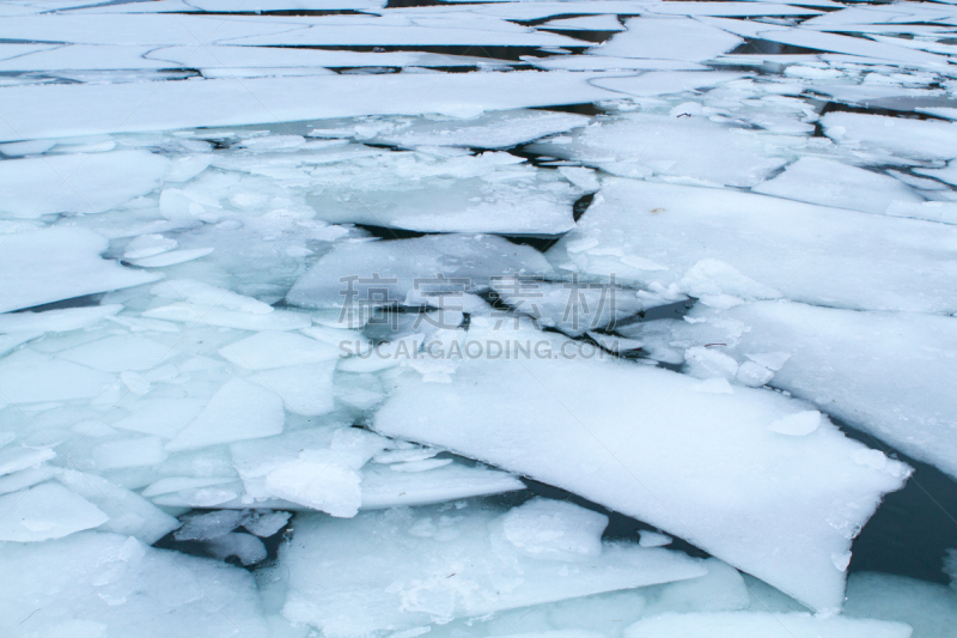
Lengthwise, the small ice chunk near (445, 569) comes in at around 1.10 metres.
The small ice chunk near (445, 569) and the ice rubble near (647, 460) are 0.75 metres apart.
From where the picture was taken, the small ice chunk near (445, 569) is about 2.51 metres away.
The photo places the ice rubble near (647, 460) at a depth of 2.87 metres.
